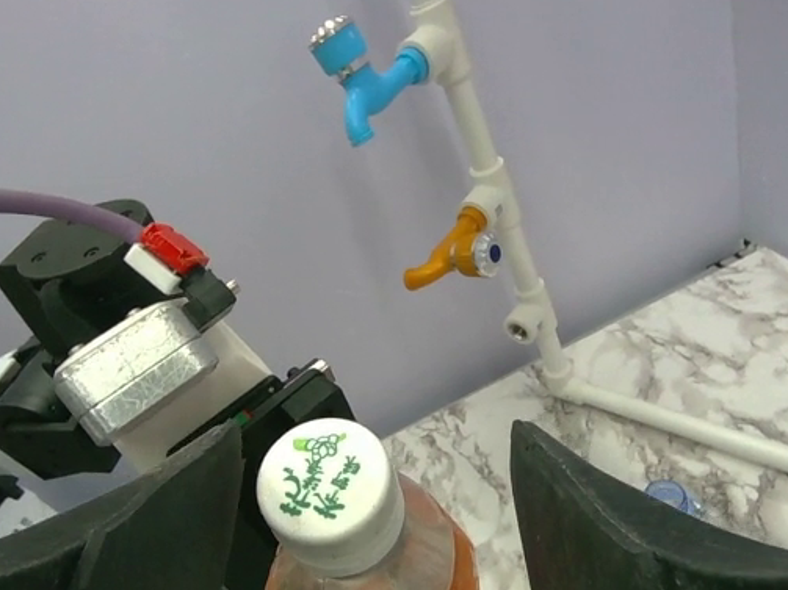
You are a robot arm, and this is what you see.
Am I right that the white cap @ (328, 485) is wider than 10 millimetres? yes
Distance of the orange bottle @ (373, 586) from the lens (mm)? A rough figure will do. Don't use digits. one hundred forty-eight millimetres
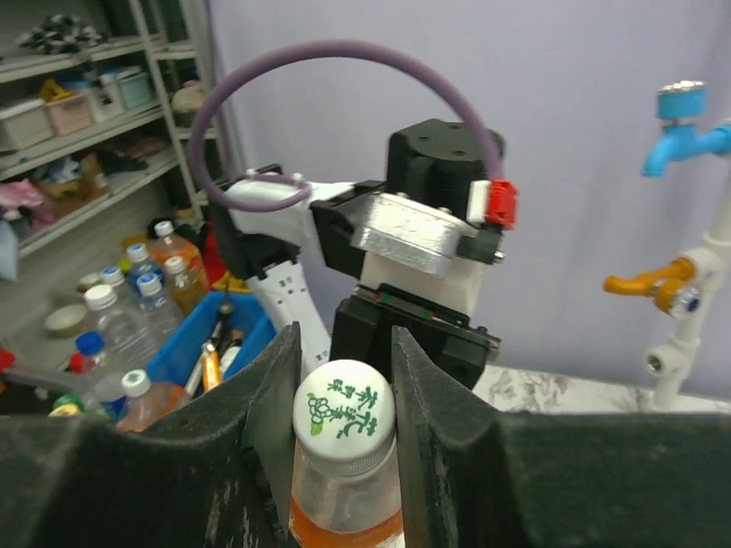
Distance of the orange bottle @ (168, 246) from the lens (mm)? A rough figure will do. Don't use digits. nine hundred twenty-two millimetres
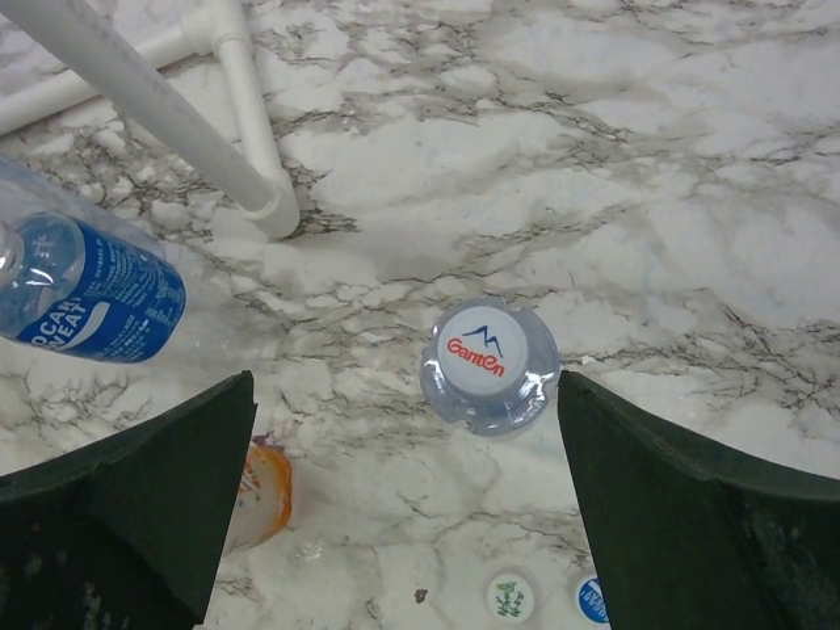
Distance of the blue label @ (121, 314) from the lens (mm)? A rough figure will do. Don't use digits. two hundred fifty-nine millimetres
